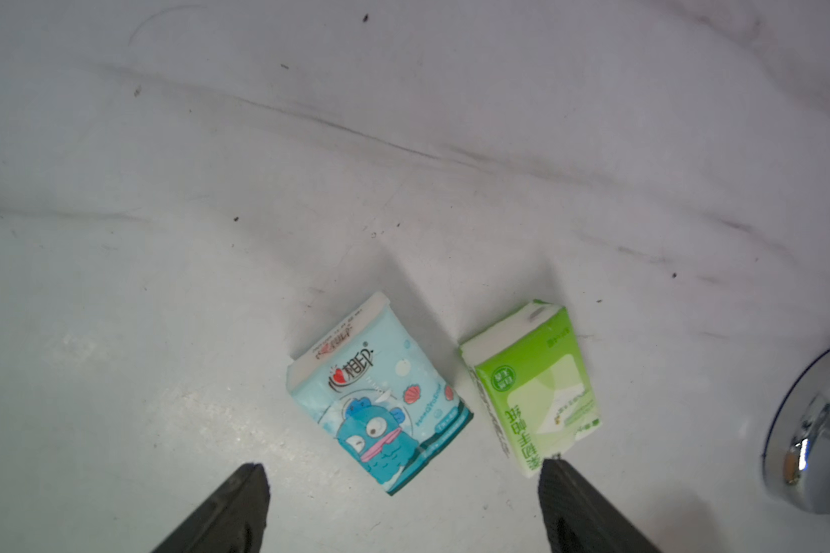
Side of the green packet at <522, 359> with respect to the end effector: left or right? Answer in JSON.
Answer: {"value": "right"}
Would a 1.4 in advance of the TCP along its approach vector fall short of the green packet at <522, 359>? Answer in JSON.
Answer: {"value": true}
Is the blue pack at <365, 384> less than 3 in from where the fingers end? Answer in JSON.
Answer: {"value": true}
